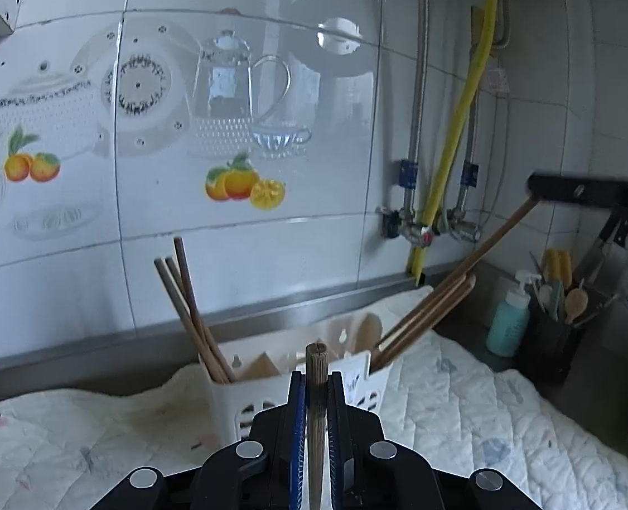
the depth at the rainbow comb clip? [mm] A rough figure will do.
Not in frame
At which pixel can you see the teal bottle, and how far away, in mm?
column 510, row 320, 534 millimeters
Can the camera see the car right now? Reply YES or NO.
NO
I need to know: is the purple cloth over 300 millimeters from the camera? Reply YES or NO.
Not visible
Do you see a quilted cloth anywhere? Reply YES or NO.
YES
